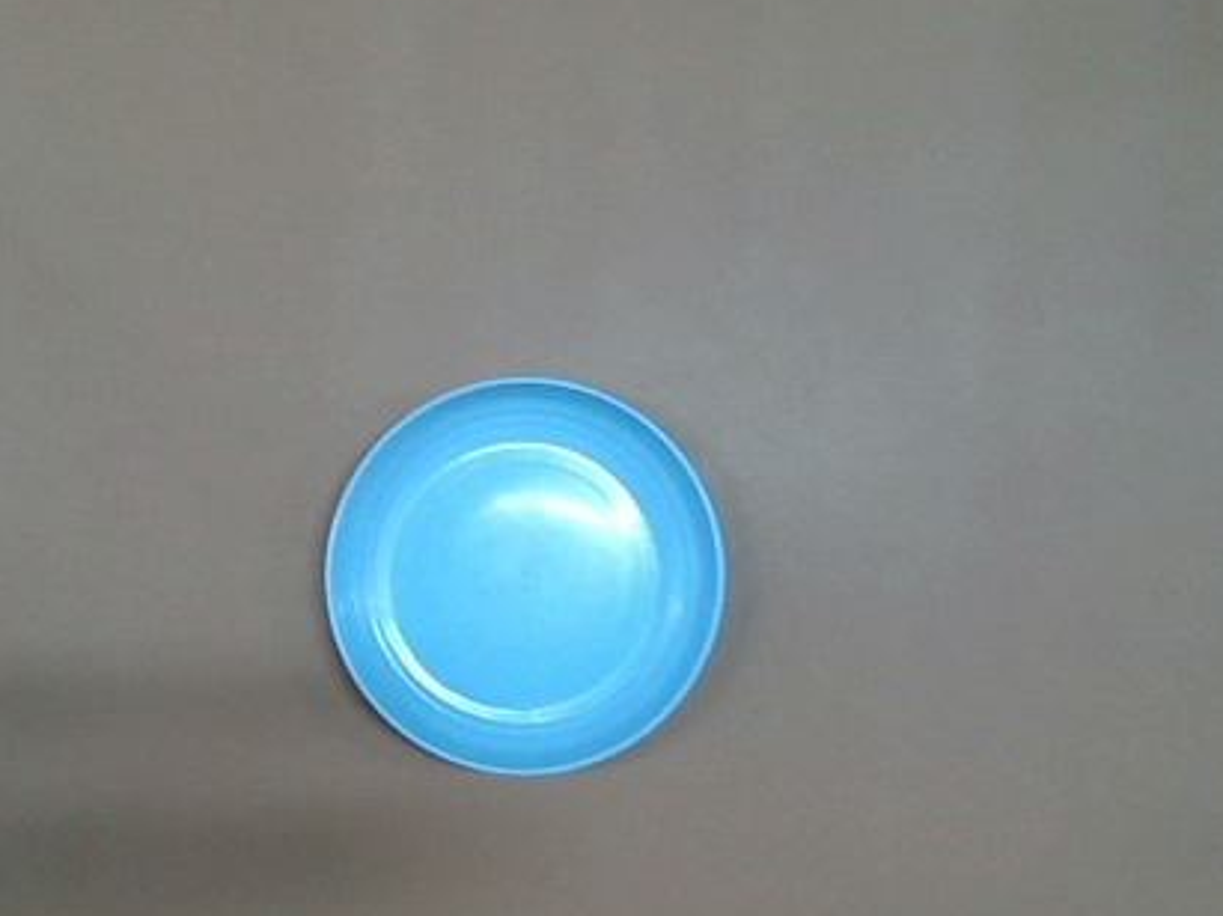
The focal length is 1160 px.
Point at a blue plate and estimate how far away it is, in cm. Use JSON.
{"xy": [528, 581], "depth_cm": 59.1}
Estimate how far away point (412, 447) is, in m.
0.58
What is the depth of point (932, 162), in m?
0.58
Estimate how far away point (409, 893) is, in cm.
60.9
